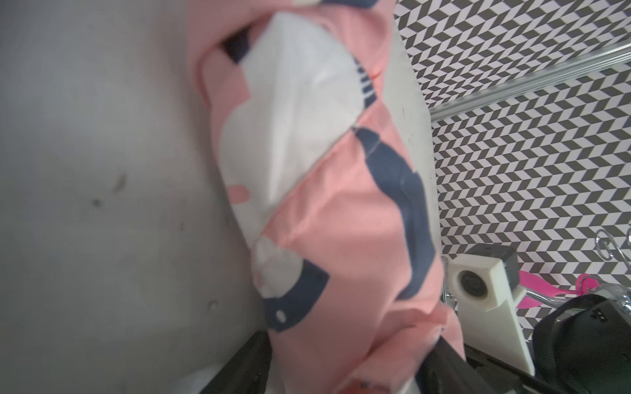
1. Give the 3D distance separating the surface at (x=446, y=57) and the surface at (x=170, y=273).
25.0 inches
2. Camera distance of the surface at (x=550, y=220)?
21.4 inches
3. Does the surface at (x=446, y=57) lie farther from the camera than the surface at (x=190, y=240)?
yes
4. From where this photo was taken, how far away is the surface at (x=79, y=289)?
2.2 inches
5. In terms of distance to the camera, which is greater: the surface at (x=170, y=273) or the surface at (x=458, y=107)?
the surface at (x=458, y=107)
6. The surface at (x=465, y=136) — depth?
26.3 inches
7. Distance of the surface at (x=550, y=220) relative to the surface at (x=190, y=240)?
30.0 inches
